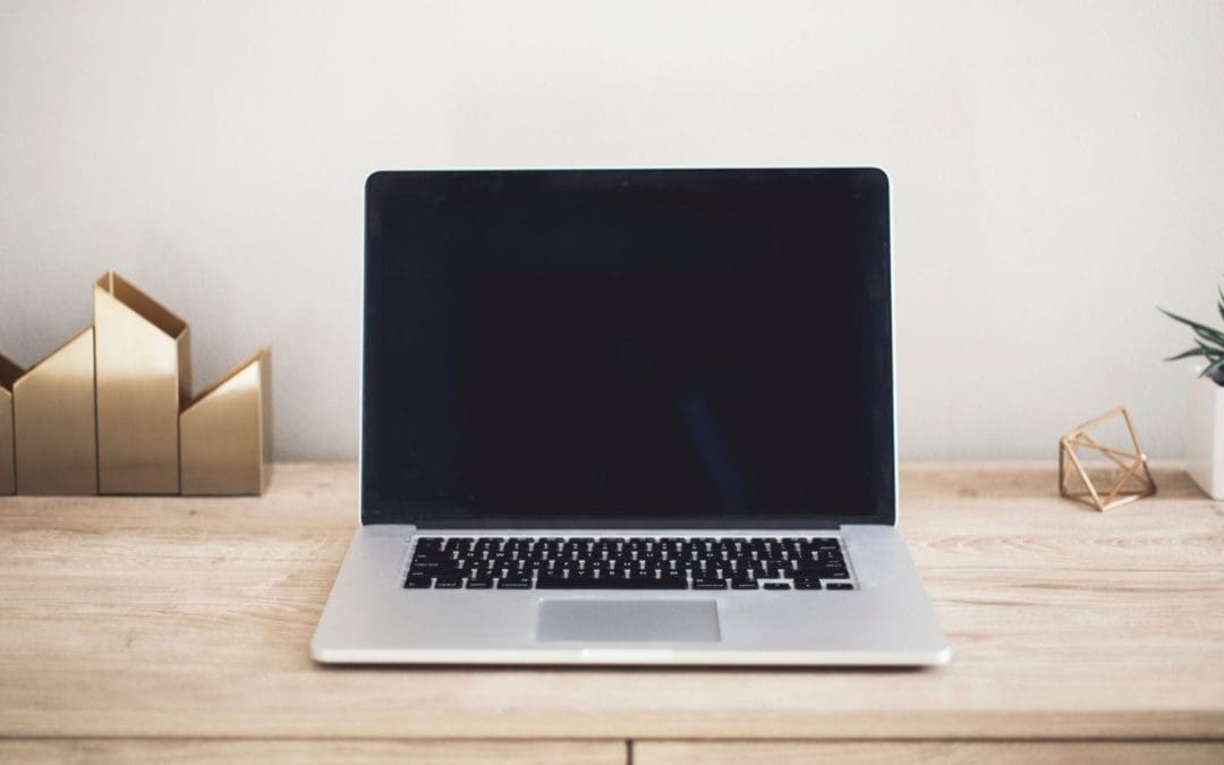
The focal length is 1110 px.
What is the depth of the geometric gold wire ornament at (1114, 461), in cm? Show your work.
Edges: (1084, 422), (1115, 507)
Real span ~ 9.3 cm
Apparent span = sqrt((1115 - 1084)**2 + (507 - 422)**2) = 90 px
Distance = focal length * real span / apparent span = 1110 * 9.3 / 90 = 114.7 cm
